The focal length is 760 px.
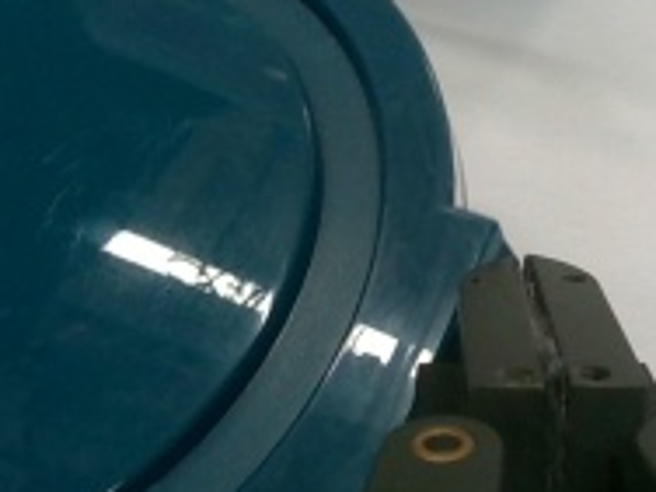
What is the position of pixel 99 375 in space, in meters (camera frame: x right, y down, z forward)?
(-0.030, 0.017, 0.107)

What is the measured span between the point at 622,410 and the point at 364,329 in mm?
38

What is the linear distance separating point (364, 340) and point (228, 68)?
0.236ft

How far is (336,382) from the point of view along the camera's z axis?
3.81 inches

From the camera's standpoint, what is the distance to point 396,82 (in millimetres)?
137

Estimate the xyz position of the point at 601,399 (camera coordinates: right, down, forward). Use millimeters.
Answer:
(28, 16, 74)

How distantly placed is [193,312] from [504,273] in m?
0.044

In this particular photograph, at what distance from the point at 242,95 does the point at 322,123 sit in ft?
0.057

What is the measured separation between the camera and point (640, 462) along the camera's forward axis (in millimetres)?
66

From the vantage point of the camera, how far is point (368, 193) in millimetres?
121

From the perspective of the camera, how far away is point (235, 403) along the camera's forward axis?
10.0cm

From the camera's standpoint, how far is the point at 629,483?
68 millimetres

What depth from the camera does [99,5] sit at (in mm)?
174

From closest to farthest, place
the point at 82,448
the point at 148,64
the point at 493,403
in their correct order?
the point at 493,403 < the point at 82,448 < the point at 148,64

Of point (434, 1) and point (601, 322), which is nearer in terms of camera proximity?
point (601, 322)

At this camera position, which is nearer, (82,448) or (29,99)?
(82,448)

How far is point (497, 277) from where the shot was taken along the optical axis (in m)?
0.103

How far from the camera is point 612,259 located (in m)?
0.170

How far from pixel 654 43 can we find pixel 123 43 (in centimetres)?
13.5

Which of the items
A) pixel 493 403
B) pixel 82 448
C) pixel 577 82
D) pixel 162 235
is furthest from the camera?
pixel 577 82

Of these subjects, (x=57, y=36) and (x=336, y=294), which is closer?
(x=336, y=294)

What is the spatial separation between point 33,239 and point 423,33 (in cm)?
12.9

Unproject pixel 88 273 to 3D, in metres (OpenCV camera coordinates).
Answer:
(-0.035, 0.004, 0.122)
